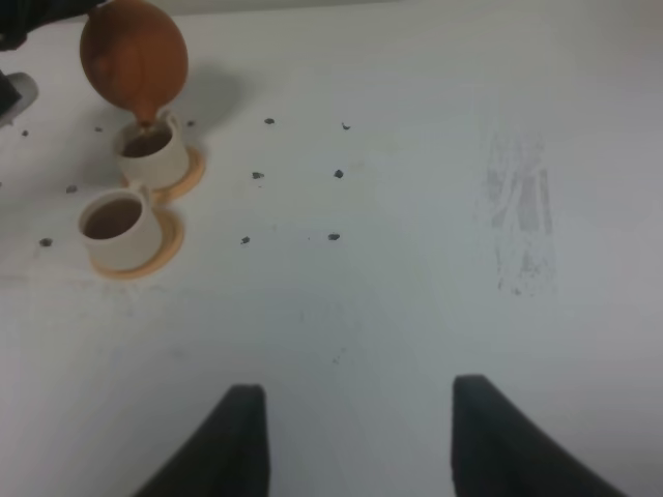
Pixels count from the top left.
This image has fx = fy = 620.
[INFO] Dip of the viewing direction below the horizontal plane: 49 degrees
